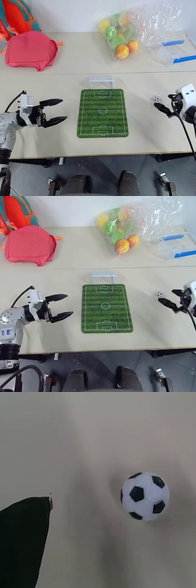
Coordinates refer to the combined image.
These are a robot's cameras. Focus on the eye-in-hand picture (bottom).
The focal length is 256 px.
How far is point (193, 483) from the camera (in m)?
0.14
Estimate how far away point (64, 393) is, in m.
0.16
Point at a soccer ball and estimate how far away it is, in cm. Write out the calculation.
Location: (145, 497)
Opposite edges: (145, 471), (145, 521)
Apparent size = 521 - 471 = 50 px
Physical size: about 2.2 cm
Distance from the camera = focal length * physical size / apparent size = 256 * 2.2 / 50 = 11.3 cm
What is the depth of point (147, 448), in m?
0.15
